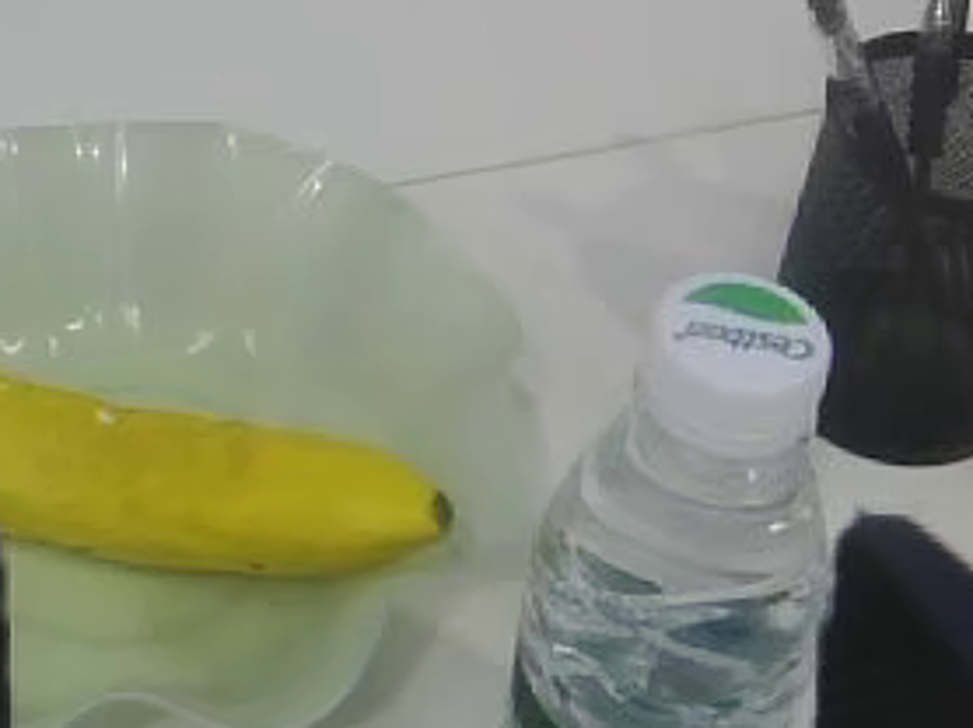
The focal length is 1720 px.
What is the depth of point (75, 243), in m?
0.531
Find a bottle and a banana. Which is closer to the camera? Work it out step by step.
Bottle: pixel (673, 631), depth ≈ 32.4 cm
Banana: pixel (68, 449), depth ≈ 45.9 cm
Compare the depths: 32.4 < 45.9
Closer to the camera: bottle
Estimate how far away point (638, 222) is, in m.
0.603
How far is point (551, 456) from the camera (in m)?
0.517
